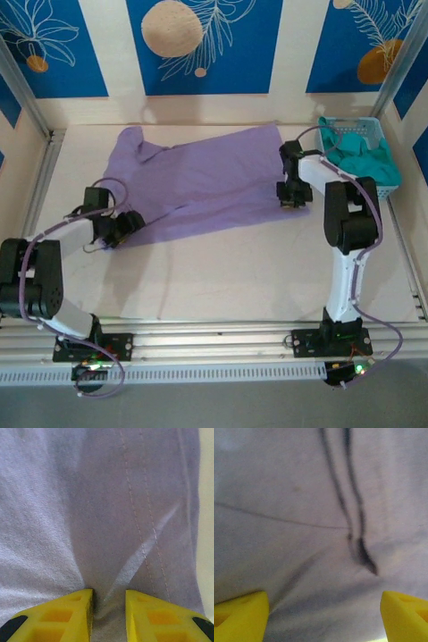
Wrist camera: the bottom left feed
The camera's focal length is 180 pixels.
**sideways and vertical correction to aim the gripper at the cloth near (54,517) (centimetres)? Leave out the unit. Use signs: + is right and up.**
-2.5, +4.4

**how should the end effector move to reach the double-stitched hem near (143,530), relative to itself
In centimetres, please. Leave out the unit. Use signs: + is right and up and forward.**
+1.6, +3.7, +0.5

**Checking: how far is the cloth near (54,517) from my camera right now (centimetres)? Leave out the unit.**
7.7

